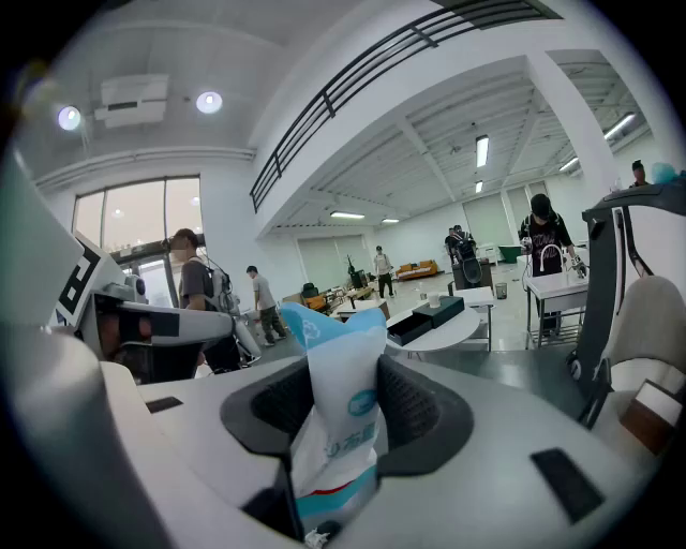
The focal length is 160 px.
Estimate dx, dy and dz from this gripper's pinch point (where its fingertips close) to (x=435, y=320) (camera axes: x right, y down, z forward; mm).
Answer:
(431, 148, 600)

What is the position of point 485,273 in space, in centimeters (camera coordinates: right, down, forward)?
(281.2, -7.9, 272.1)

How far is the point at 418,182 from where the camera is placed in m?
3.630

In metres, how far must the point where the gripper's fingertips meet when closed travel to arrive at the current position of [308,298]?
4.718

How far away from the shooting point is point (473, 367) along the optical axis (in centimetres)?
119.4

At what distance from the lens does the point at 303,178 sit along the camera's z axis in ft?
7.098

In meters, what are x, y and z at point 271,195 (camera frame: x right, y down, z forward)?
(-1.502, -1.653, 2.905)

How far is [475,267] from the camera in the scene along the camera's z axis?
2.513 metres

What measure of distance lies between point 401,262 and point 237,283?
5.895 meters

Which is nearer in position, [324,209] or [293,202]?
[293,202]

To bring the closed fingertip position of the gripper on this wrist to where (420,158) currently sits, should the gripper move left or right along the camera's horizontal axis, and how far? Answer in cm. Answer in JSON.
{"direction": "right", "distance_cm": 141.7}

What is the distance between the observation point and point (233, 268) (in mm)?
3593

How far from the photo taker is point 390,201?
4615 mm

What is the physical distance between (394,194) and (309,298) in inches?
151.50

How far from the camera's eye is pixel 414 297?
4443 mm

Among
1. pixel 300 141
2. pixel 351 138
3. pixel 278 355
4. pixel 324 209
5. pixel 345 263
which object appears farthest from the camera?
pixel 345 263

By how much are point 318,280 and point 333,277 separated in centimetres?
67.2

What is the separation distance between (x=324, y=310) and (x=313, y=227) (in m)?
2.799

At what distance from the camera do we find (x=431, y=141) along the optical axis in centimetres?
202.9

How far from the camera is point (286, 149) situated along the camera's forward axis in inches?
101.19

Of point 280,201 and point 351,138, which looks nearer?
point 351,138

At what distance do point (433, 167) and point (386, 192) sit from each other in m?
1.452

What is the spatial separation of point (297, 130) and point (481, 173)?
480.4 centimetres

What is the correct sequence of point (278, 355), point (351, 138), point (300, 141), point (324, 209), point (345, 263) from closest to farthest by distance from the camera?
point (351, 138) < point (300, 141) < point (278, 355) < point (324, 209) < point (345, 263)

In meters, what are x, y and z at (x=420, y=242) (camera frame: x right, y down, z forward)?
(2.944, -1.386, 6.058)

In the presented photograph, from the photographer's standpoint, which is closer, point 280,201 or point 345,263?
point 280,201

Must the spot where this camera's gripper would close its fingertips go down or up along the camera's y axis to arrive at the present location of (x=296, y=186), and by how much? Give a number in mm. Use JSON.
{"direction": "up", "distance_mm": 1506}
